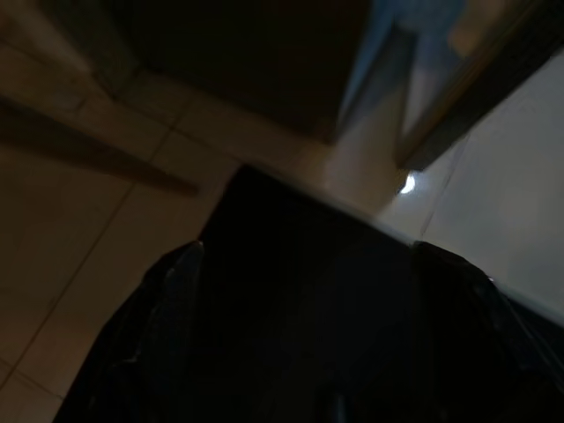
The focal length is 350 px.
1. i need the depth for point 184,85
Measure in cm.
84.5 cm
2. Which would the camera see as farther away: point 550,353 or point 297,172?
point 297,172
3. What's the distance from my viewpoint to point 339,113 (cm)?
63.8 cm
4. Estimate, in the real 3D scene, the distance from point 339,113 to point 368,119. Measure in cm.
18.5 cm
